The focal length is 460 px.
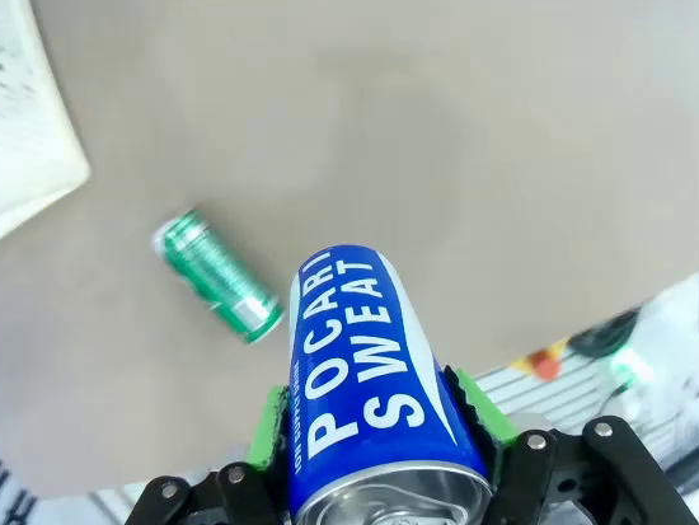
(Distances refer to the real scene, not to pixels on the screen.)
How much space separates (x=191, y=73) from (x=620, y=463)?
1.381ft

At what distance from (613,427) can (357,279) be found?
10.0cm

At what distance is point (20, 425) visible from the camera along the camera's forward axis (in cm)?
49.4

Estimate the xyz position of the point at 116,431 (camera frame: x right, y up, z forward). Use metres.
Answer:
(-0.293, -0.212, 0.502)

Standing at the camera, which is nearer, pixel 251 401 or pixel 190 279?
pixel 190 279

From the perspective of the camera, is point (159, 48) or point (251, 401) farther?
point (251, 401)

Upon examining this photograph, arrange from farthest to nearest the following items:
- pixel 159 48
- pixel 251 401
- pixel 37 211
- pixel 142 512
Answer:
pixel 251 401, pixel 37 211, pixel 159 48, pixel 142 512

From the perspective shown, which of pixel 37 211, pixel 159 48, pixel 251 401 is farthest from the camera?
pixel 251 401

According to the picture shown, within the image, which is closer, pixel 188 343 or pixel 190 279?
pixel 190 279

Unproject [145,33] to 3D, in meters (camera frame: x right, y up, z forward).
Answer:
(-0.189, 0.213, 0.364)

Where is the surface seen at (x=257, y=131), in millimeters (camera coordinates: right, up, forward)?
(-84, 119, 402)

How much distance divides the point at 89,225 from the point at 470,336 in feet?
1.375

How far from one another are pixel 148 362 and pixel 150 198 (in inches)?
7.28

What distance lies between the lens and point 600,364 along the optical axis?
665 millimetres

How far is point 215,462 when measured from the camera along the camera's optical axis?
523 millimetres

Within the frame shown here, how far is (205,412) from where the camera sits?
1.629 ft

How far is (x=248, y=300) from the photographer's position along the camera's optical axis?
15.93 inches

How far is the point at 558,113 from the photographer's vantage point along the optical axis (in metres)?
0.412

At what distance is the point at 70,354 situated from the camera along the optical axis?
0.463m

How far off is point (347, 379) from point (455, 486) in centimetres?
3.8

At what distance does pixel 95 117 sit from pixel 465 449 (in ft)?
1.428

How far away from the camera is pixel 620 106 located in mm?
412

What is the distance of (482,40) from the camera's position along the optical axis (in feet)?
1.268
